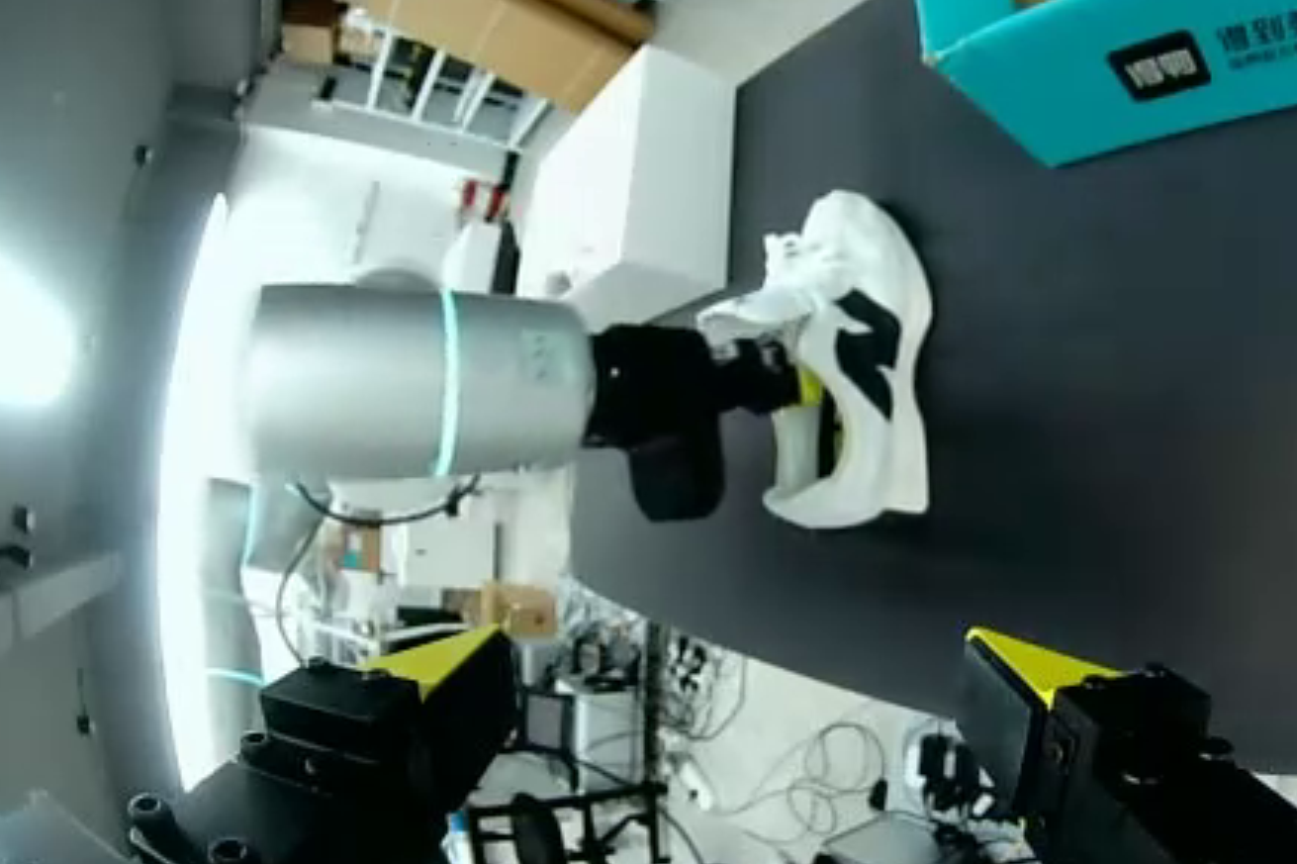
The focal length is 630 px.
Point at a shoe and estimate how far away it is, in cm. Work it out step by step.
Pixel: (844, 298)
Edge pixels: (786, 235), (891, 510)
Span in pixels = sqrt((891 - 786)^2 + (510 - 235)^2) = 294 px
Actual span ≈ 24.0 cm
Depth = focal length * actual span / span in pixels = 630 * 24.0 / 294 = 51.4 cm
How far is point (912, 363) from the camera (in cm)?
48.4
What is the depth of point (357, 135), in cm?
423.7
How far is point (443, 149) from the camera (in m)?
4.741
